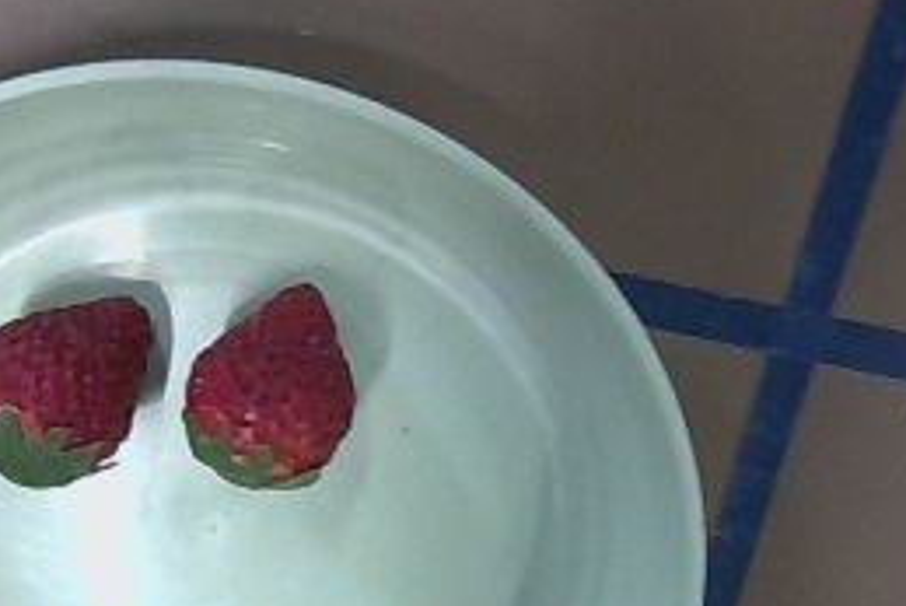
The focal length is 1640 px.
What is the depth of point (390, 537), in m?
0.336
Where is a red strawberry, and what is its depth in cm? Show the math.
Location: (267, 390)
Edges: (189, 440), (345, 361)
Size in pixels = sqrt((345 - 189)^2 + (440 - 361)^2) = 175 px
Real size: about 3.2 cm
Depth = focal length * real size / size in pixels = 1640 * 3.2 / 175 = 30.0 cm
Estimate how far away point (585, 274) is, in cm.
29.5
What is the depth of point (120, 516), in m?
0.334
